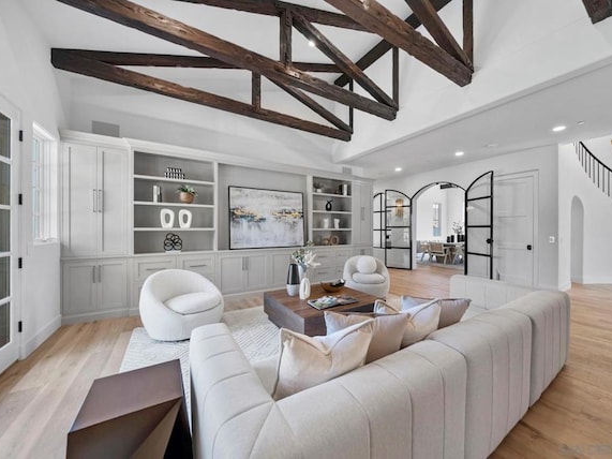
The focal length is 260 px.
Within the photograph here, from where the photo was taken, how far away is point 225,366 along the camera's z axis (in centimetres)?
107

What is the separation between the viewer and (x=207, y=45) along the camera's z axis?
8.79 feet

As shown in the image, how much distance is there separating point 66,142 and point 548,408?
5.49 metres

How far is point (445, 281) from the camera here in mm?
5899

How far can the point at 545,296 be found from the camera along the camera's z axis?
1974 millimetres

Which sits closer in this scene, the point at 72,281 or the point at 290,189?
the point at 72,281

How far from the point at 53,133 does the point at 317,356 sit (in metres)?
4.05

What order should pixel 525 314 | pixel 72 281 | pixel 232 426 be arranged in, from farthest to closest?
pixel 72 281
pixel 525 314
pixel 232 426

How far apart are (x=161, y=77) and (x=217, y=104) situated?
1.15m

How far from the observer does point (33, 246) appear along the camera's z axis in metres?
2.79

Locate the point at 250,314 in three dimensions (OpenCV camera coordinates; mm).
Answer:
(-761, 1183, 3712)

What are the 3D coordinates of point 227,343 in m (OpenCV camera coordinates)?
(-0.37, 0.55, 1.28)

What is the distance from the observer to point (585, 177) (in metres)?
5.64

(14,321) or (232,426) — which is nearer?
(232,426)

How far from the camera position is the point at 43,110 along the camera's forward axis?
307 cm

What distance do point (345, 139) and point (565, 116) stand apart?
3350mm

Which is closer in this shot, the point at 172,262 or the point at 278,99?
the point at 172,262

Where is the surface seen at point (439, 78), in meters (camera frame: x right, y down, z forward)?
(1.86, -2.08, 3.57)

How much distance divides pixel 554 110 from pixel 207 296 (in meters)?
4.84

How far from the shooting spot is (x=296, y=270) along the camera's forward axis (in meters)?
3.24

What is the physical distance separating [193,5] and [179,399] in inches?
145

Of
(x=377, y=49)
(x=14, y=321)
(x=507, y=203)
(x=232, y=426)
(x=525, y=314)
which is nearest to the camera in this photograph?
(x=232, y=426)

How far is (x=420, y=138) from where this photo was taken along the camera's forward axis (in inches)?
169
